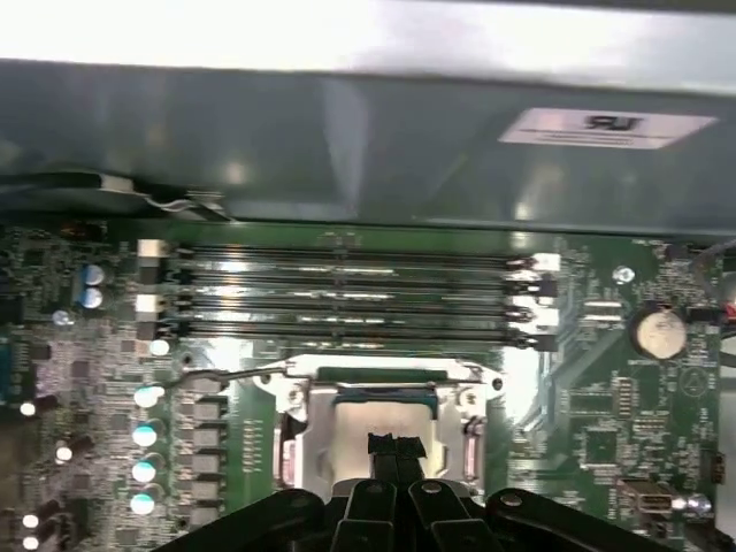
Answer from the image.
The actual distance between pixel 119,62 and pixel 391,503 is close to 10 cm.
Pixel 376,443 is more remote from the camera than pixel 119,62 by 9 cm.
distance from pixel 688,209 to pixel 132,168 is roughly 17 cm
